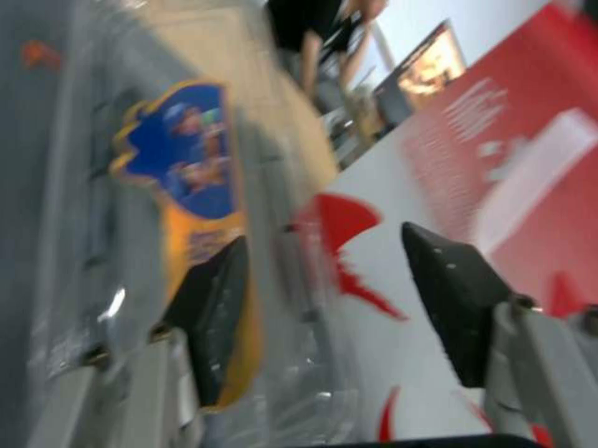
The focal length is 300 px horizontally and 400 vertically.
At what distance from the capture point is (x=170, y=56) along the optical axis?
1.005ft

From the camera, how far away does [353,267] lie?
304 mm

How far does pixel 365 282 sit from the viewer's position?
0.29 metres

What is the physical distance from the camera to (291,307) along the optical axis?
30.3 cm

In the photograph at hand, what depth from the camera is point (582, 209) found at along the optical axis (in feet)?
0.69

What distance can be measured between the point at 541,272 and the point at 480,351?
181mm

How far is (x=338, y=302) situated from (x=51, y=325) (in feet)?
0.77

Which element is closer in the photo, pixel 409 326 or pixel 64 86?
pixel 64 86

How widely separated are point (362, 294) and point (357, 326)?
24 millimetres

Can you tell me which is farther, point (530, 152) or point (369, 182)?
point (369, 182)

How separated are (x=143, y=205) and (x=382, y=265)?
20.6cm

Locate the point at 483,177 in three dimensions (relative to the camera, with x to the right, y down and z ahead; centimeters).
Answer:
(15.2, -3.1, 24.9)

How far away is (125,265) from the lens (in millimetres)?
170

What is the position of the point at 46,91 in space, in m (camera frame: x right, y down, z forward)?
(-0.146, -0.059, 0.173)

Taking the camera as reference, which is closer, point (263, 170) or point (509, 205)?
point (509, 205)

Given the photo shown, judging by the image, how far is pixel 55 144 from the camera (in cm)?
16.4

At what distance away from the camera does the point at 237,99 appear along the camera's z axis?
0.40 meters
